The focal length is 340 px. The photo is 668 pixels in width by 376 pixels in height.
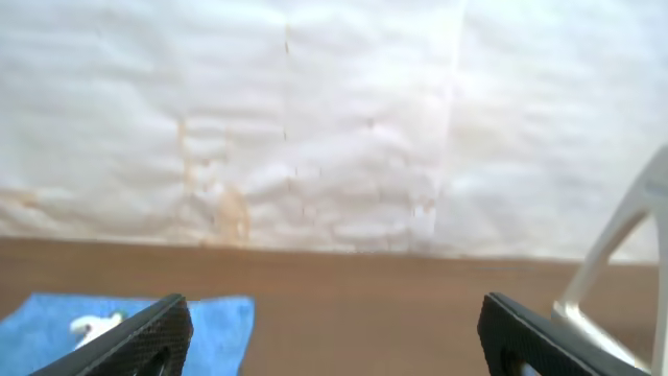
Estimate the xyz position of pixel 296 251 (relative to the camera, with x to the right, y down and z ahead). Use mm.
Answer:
(-57, 118, 645)

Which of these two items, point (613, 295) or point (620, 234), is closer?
point (620, 234)

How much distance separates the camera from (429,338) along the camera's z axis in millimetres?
439

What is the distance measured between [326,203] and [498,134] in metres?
0.348

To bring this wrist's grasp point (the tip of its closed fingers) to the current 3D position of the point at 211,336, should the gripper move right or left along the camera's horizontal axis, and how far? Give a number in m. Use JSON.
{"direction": "left", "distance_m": 0.140}

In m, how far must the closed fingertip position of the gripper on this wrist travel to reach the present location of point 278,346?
0.351

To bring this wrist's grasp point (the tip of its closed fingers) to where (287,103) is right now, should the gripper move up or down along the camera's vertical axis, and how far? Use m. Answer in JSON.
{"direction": "up", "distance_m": 0.185}

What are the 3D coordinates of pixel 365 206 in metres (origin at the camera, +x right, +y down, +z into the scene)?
(0.074, 0.033, 0.645)

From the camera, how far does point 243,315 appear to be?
0.443 m

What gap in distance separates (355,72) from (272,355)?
456 mm

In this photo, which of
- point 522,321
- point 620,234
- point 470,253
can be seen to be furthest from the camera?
point 470,253

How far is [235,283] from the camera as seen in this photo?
52.5 cm

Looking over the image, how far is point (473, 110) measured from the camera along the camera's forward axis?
0.617 m

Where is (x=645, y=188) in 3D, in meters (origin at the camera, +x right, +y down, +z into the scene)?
(0.374, -0.001, 0.393)

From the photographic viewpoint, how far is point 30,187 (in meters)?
0.602

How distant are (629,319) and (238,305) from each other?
0.589 m

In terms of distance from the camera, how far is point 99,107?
576mm

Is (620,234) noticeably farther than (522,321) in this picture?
Yes

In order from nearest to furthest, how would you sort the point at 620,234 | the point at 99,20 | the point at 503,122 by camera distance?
the point at 620,234, the point at 99,20, the point at 503,122

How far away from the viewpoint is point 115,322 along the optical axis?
1.336ft

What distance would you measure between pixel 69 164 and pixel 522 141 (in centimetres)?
83.1

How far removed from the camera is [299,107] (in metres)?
0.596

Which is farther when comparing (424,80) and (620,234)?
(424,80)

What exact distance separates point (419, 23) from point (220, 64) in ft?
1.129

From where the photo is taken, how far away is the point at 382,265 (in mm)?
615

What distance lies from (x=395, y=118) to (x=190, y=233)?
435 millimetres

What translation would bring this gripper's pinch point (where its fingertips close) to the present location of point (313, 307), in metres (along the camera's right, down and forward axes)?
(-0.019, 0.134, 0.388)
